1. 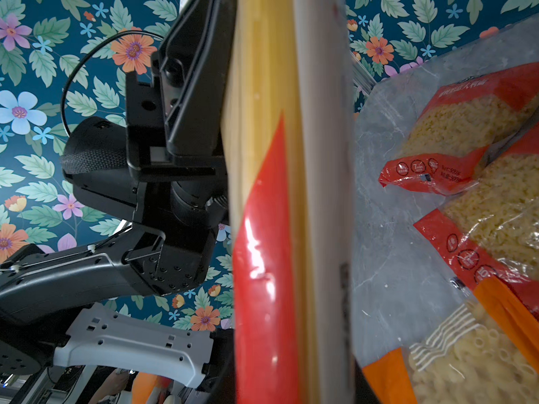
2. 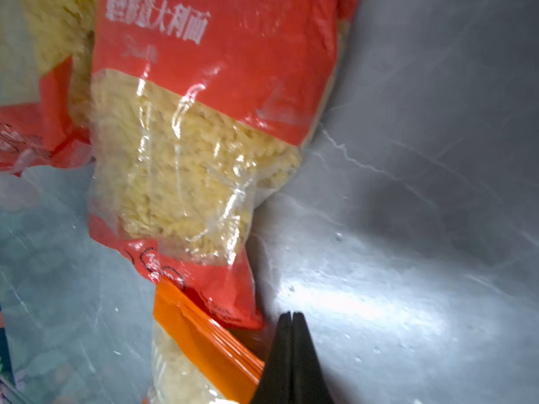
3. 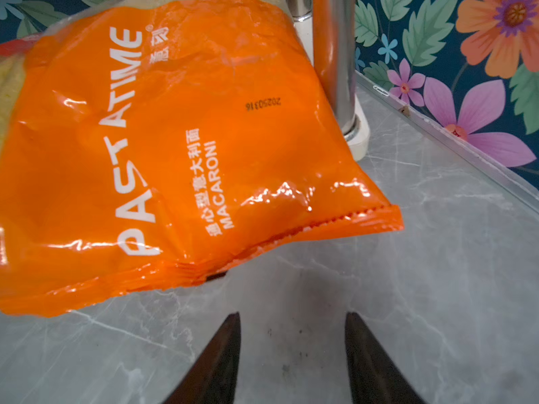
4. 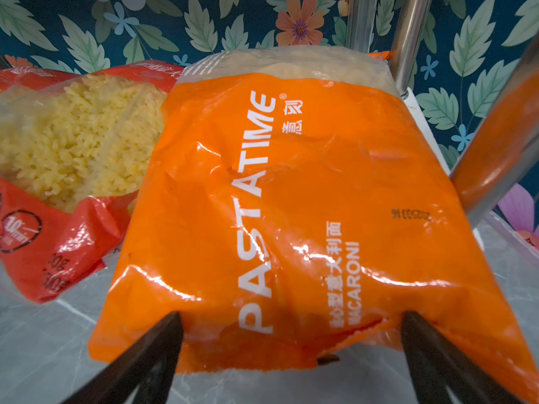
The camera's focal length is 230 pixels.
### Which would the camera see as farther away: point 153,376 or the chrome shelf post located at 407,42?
the chrome shelf post located at 407,42

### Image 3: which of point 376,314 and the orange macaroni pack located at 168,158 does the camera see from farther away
point 376,314

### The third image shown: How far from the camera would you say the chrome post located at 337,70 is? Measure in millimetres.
about 103mm

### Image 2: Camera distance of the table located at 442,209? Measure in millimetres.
about 105mm

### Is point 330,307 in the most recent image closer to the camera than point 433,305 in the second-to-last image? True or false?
true

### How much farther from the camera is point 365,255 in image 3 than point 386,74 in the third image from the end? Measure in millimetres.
51mm

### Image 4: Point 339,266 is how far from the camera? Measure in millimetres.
about 92mm

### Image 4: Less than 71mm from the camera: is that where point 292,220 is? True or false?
false

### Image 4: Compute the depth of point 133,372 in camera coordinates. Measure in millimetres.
about 69mm

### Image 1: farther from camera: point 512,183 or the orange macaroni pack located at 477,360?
point 512,183

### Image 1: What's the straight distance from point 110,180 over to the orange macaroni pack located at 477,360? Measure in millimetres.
about 348mm

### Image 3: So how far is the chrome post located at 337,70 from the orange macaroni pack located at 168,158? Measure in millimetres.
about 88mm

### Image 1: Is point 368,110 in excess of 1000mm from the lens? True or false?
false

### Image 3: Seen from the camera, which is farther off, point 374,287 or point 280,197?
point 374,287

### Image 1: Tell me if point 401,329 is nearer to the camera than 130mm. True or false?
false

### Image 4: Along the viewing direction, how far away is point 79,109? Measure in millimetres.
about 184mm

